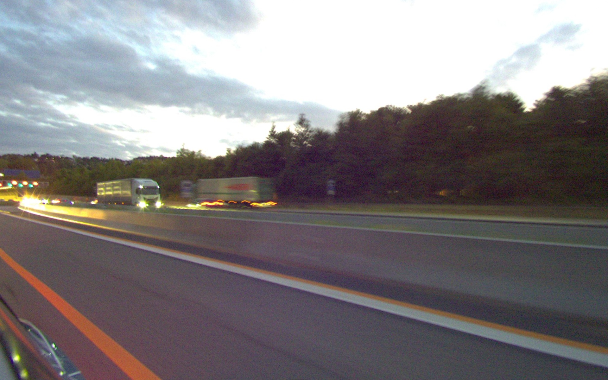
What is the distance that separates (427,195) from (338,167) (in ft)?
40.1

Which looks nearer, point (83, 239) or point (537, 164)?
point (83, 239)

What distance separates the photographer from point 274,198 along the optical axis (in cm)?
3791

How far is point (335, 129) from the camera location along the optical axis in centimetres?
4294

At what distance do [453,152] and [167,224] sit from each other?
104 feet

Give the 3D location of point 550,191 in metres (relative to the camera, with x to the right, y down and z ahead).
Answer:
(21.24, 0.22, 26.76)

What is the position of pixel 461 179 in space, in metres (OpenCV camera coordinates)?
(15.97, -0.90, 31.19)

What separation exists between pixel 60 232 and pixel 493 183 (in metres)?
32.3

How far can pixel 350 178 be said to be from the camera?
4005 centimetres

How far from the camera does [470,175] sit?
99.8 feet

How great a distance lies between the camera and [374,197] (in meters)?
37.6

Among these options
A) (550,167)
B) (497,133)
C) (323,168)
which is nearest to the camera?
(550,167)

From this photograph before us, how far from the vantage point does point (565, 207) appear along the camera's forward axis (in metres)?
25.4

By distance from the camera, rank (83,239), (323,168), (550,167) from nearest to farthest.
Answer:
1. (83,239)
2. (550,167)
3. (323,168)

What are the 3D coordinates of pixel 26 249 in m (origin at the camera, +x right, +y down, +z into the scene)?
(-7.80, 1.67, 9.05)

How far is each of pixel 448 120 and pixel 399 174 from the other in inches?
313

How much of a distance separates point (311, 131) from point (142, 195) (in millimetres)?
27423

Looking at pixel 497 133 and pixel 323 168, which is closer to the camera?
pixel 497 133

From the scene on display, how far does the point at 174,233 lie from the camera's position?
999cm

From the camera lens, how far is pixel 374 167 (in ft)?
136

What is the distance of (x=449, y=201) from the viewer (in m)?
31.8

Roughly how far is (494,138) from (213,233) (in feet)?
114
